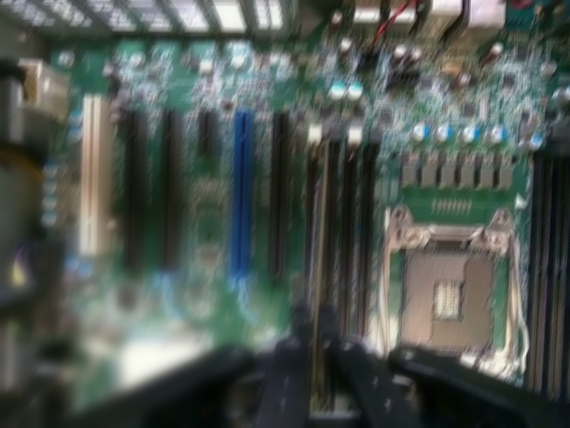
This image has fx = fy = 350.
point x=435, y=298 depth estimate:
0.194 m.
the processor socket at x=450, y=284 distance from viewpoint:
0.193 m.
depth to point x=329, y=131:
0.178 m.
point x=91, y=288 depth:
0.200 m.
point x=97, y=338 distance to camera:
0.203 m.
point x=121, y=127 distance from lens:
0.199 m.
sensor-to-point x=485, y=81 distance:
0.192 m.
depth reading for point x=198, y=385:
0.087 m.
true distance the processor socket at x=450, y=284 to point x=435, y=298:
0.011 m.
